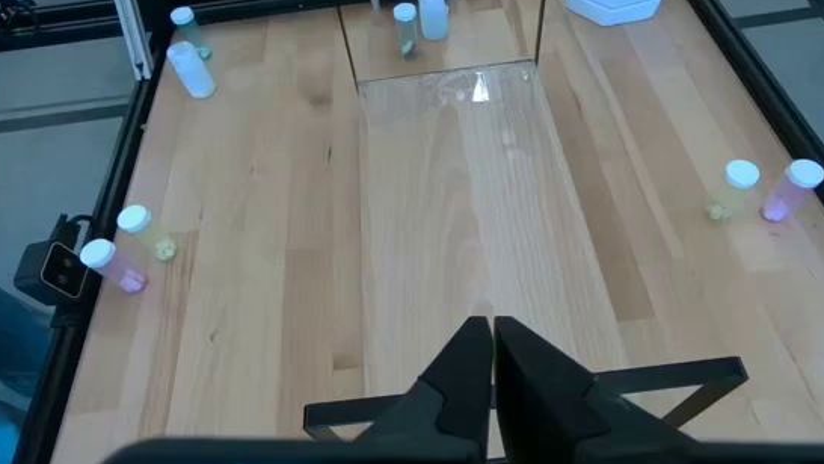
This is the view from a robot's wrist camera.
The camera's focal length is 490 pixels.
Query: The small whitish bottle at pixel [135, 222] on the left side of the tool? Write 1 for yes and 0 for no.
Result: 1
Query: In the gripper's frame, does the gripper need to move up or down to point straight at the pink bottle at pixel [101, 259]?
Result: In the tool frame, the vertical direction toward the pink bottle at pixel [101, 259] is down.
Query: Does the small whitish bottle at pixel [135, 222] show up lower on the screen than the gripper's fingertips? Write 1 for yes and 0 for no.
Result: 0.
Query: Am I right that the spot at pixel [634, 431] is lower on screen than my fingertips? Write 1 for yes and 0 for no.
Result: 1.
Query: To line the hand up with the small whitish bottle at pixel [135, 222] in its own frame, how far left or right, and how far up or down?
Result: Go 29.3 centimetres to the left and 7.1 centimetres down.
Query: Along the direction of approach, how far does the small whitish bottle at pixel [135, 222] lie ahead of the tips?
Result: That'd be 33.0 centimetres.
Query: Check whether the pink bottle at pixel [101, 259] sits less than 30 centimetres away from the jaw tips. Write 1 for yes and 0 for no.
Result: 0
